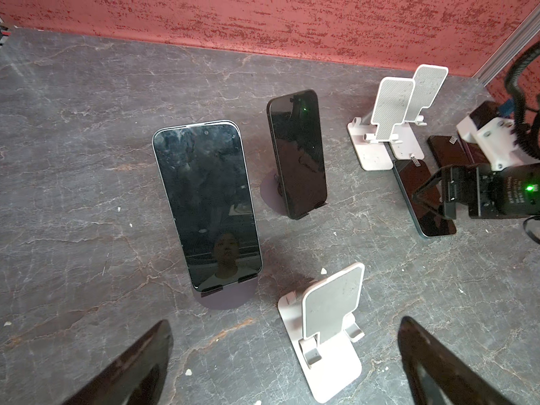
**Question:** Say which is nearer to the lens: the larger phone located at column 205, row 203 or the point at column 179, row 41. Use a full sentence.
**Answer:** Between the larger phone located at column 205, row 203 and the point at column 179, row 41, the one closer to the camera is the larger phone located at column 205, row 203.

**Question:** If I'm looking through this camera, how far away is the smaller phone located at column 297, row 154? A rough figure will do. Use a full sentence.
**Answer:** The depth of the smaller phone located at column 297, row 154 is 11 inches.

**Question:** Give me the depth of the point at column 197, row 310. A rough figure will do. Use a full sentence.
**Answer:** The range from the camera to the point at column 197, row 310 is 11 inches.

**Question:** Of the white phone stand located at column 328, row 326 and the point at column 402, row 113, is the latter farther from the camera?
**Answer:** yep

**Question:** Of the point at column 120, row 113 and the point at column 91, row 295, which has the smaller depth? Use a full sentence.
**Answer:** Out of the point at column 120, row 113 and the point at column 91, row 295, closest to the camera is the point at column 91, row 295.

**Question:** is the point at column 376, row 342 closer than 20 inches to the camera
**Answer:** yep

